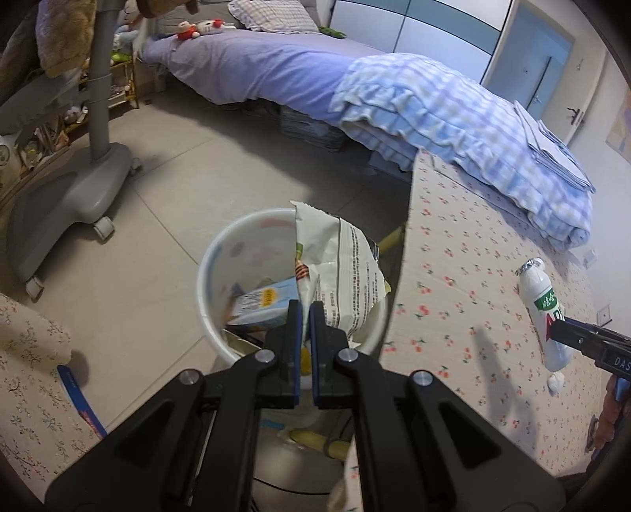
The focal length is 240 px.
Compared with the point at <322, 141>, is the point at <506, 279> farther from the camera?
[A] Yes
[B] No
B

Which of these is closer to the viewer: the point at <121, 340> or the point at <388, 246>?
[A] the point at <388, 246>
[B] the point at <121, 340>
B

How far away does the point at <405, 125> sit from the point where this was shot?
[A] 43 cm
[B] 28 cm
A

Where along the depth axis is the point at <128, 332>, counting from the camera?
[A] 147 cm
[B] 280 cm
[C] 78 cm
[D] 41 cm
D

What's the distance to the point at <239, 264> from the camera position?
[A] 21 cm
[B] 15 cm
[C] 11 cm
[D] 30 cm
D

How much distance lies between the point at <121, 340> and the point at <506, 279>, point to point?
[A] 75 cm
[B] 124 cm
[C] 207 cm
A

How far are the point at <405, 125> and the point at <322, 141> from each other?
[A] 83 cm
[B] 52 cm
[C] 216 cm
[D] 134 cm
B

